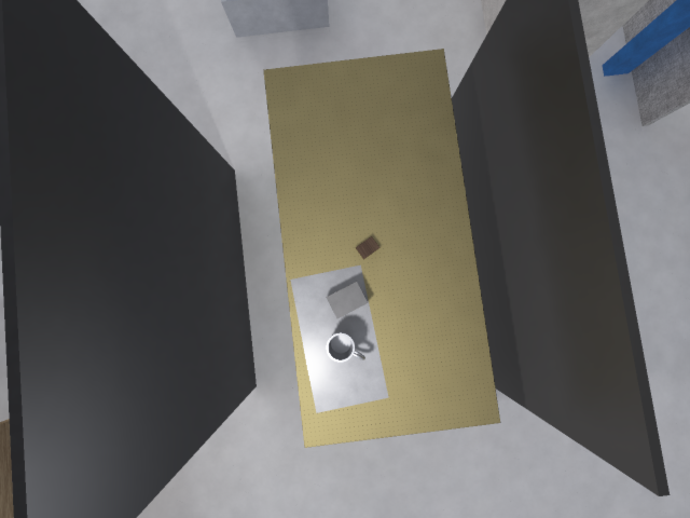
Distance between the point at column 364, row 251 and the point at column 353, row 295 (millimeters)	131 millimetres
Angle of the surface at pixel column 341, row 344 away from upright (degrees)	89°
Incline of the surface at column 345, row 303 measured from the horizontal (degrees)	0°
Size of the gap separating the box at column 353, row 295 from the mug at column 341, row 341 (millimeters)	36 millimetres
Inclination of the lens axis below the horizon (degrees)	85°
